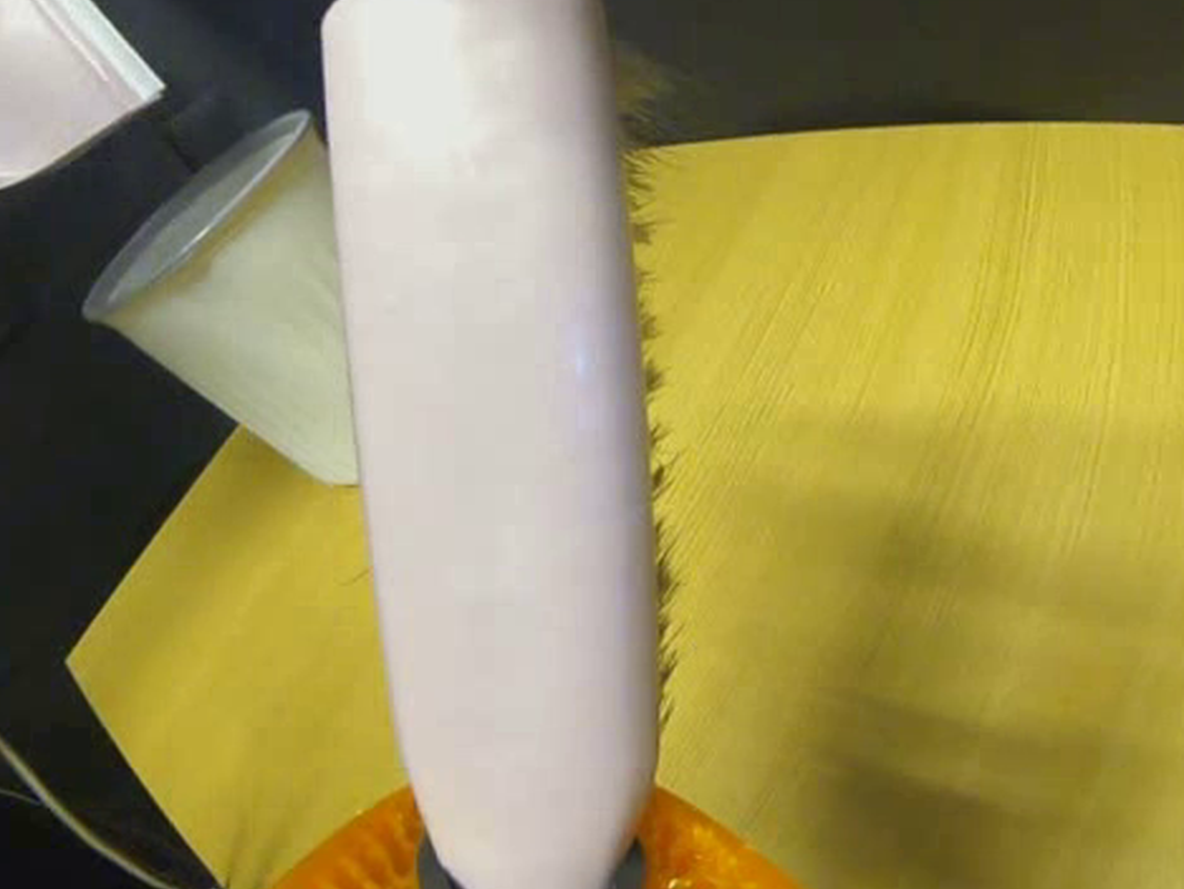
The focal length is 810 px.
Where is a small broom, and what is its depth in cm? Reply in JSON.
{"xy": [496, 425], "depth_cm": 9.1}
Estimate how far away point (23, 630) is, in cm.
105.9
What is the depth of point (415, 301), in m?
0.091
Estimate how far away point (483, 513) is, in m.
0.092
